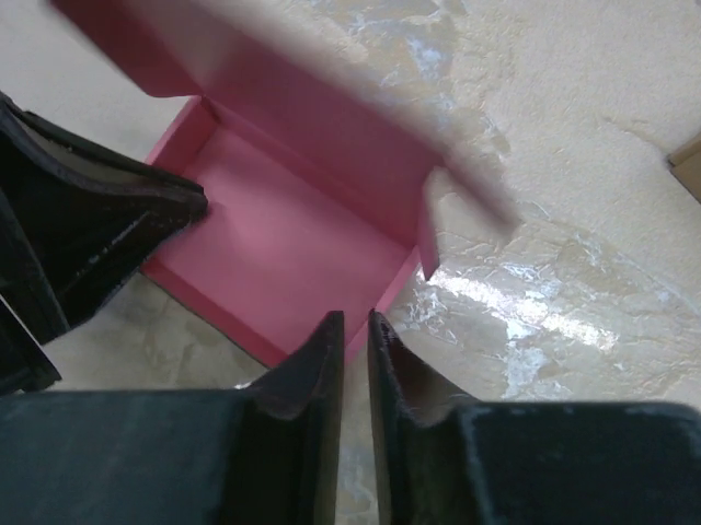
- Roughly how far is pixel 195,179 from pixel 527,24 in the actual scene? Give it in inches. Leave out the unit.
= 7.4
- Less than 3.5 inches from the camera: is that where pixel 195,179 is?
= No
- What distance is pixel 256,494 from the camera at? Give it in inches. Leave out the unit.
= 1.8
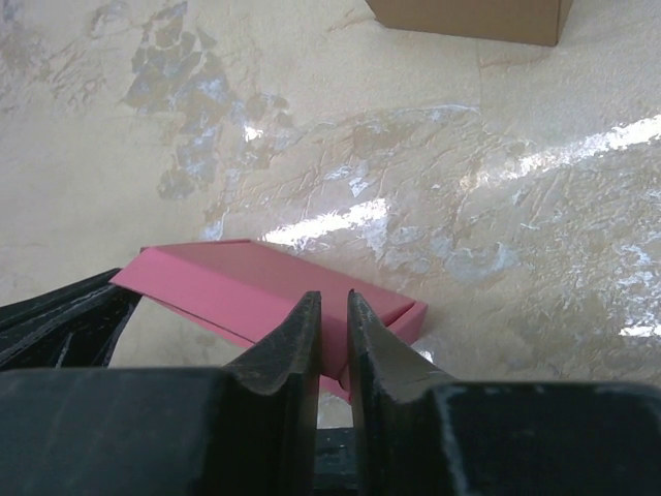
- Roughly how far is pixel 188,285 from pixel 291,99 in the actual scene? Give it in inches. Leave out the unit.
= 5.5
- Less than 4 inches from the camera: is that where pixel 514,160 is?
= No
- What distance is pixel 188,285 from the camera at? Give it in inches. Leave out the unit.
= 7.1
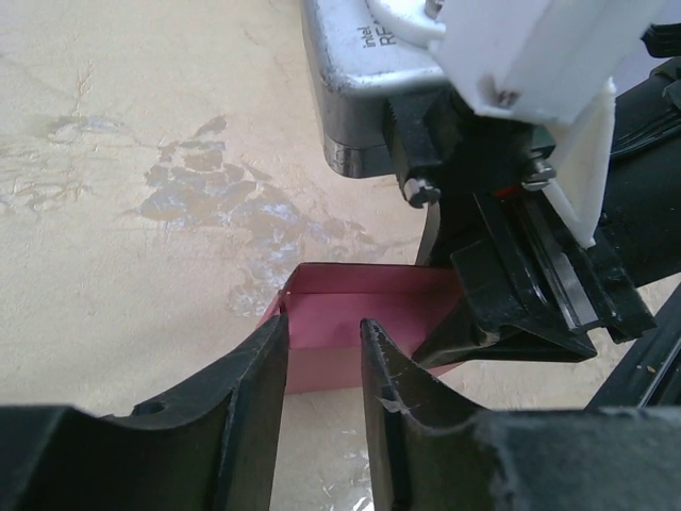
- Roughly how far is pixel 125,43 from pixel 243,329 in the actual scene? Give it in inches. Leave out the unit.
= 10.3
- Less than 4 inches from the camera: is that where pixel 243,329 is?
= No
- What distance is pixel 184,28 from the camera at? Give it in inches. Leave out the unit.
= 14.6
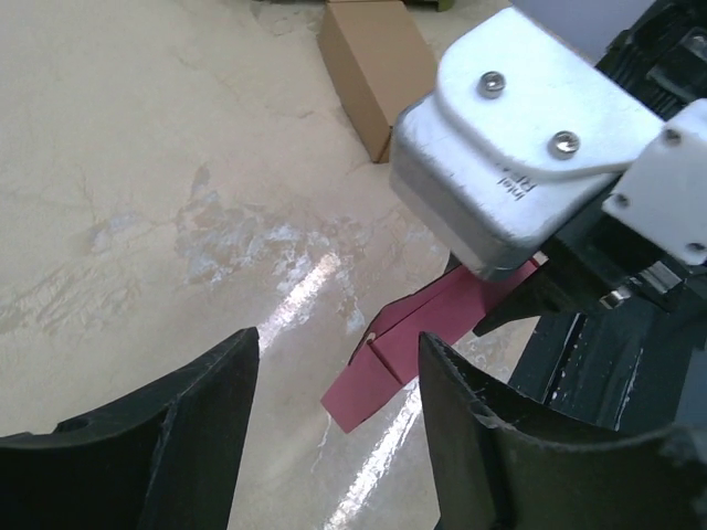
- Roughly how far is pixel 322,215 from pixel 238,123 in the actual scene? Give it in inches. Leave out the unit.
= 5.0
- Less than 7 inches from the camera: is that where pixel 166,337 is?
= No
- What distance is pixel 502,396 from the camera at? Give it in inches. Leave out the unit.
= 3.5
